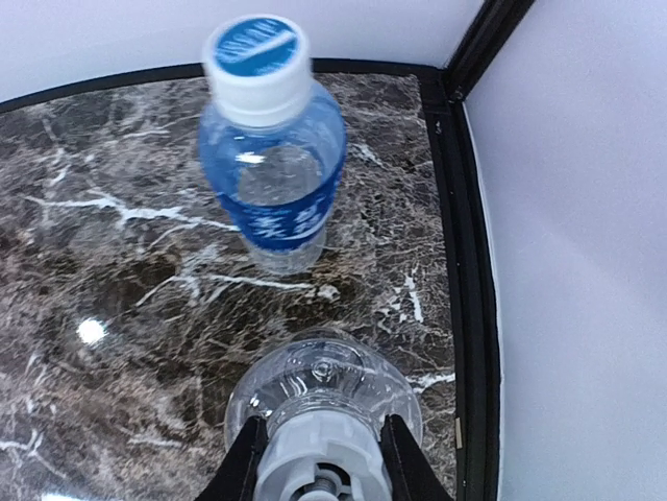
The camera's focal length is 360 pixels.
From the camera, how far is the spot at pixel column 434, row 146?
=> 34.1 cm
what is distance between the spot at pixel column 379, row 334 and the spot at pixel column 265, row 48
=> 23.6 cm
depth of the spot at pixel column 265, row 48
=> 8.7 cm
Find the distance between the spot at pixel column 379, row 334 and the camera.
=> 27.9 cm
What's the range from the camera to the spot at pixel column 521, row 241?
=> 29.3 cm
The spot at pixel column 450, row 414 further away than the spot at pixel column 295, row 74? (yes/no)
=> yes
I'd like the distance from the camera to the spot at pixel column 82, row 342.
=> 25.4 cm
